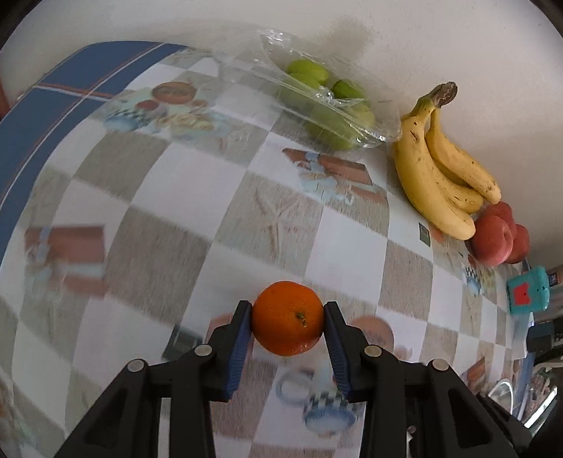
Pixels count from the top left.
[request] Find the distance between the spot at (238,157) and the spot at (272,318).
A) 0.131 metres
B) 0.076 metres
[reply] A)
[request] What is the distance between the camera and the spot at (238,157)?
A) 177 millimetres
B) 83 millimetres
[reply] A)
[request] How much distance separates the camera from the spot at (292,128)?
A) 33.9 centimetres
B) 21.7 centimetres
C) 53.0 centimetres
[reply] B)
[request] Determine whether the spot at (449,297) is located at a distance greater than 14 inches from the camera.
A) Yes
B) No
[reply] B)
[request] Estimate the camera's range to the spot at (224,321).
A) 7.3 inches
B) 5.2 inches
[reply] B)
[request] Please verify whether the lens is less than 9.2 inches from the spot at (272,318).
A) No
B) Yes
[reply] B)
